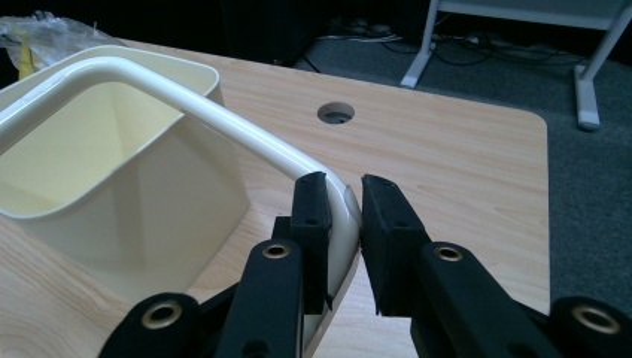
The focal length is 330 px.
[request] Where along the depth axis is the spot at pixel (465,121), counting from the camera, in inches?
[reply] 16.0 inches
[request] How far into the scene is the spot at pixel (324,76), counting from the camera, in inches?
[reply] 19.5 inches
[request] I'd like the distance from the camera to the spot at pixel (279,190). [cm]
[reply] 34.9 centimetres
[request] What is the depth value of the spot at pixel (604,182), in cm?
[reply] 112.5 centimetres
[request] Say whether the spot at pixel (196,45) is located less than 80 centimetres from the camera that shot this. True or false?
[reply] False
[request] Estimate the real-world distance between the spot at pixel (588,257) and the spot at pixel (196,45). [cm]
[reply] 178.4 centimetres
